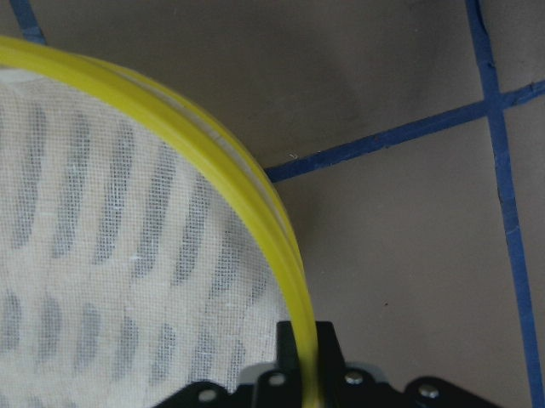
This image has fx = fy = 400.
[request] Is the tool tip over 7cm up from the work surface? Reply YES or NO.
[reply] YES
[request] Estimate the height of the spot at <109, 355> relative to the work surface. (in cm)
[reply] around 7.3cm
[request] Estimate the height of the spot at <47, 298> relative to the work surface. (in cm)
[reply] around 6.9cm
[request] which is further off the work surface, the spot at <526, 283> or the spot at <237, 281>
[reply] the spot at <237, 281>
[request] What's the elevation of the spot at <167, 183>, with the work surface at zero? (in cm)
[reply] around 7.1cm
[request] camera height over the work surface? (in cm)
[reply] around 23.9cm
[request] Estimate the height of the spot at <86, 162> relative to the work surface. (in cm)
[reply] around 7.0cm
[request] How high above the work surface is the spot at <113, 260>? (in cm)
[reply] around 7.1cm
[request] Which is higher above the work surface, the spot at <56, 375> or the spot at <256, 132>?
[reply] the spot at <56, 375>
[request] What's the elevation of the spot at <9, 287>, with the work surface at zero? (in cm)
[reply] around 6.8cm
